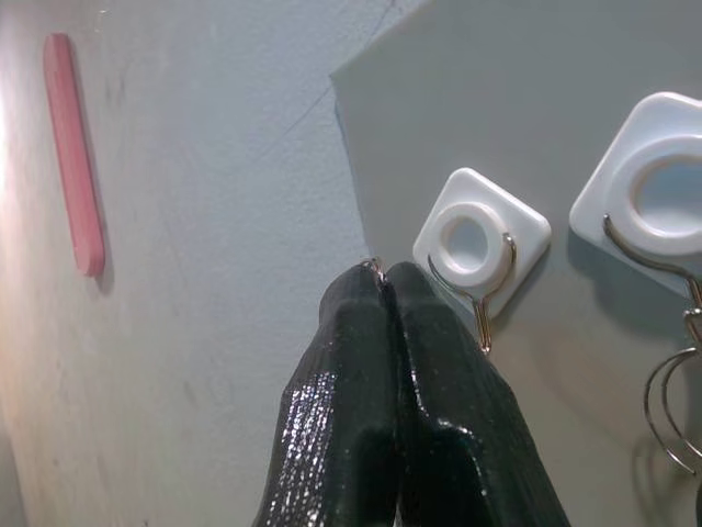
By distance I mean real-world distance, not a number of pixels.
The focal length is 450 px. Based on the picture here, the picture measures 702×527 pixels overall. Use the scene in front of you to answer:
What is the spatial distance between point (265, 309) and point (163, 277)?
0.489ft

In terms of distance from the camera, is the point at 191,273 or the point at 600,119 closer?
the point at 600,119

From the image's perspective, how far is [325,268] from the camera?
8.44 inches

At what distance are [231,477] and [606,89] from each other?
315 millimetres

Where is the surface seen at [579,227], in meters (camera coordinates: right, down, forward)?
(0.063, -0.009, 0.120)

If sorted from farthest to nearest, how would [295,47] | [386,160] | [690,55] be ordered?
1. [295,47]
2. [386,160]
3. [690,55]

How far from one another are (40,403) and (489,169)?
40.29 inches

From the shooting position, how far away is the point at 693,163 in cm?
9.9

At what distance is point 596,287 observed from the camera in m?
0.122

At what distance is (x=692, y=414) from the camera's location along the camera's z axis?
10.8cm

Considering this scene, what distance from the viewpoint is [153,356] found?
40.9cm

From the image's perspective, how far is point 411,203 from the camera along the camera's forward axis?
166 millimetres

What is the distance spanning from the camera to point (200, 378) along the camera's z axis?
1.105 ft

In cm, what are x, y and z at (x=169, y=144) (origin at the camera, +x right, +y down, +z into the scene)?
(-13.2, -8.5, 32.4)

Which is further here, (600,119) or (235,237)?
(235,237)

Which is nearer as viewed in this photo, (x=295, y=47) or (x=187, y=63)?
(x=295, y=47)

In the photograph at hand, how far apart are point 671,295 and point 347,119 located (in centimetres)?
13.7

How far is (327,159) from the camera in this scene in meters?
0.206

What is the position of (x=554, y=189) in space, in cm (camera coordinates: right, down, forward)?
(6.0, -2.1, 12.9)

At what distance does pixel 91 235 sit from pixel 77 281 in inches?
5.08

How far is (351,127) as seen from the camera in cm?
19.1

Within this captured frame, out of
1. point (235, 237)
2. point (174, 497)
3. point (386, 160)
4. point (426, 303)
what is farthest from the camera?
point (174, 497)

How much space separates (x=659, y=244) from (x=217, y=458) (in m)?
0.316
